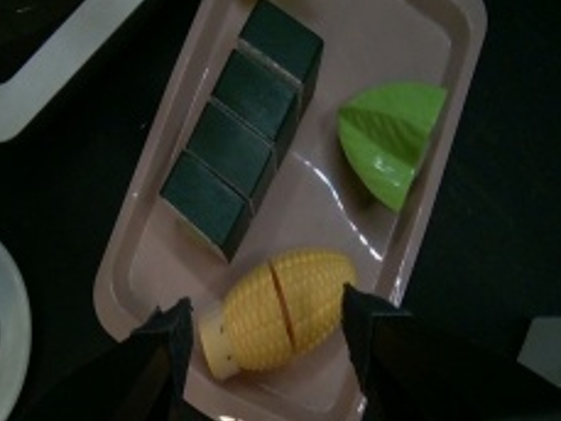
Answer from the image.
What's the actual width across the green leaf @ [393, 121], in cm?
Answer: About 4.3 cm.
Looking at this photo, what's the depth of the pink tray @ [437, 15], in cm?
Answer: 21.8 cm from the camera.
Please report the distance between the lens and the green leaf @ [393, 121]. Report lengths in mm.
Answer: 182 mm from the camera.
